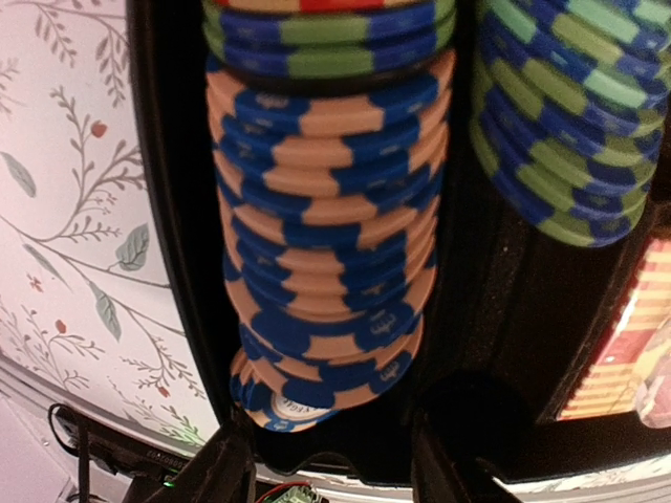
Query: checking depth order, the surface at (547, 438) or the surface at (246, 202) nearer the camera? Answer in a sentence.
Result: The surface at (246, 202) is closest.
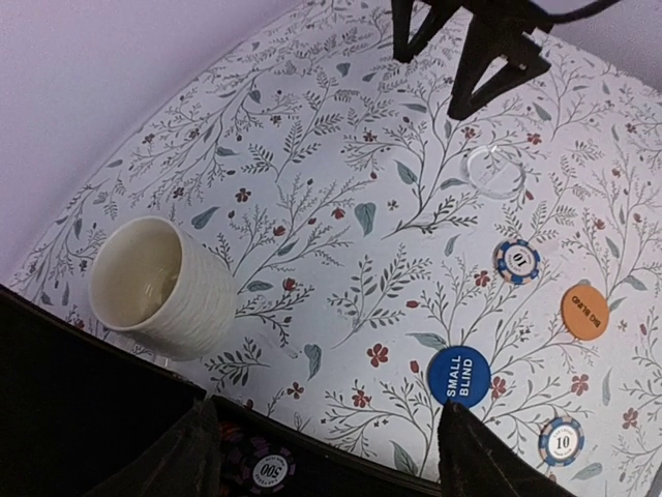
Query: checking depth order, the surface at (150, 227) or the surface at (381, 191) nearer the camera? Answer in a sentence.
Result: The surface at (150, 227) is closest.
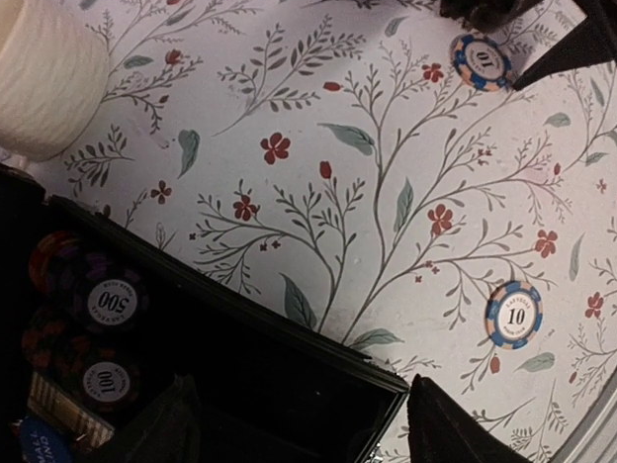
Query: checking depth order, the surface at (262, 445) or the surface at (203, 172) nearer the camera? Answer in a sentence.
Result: The surface at (262, 445) is closest.
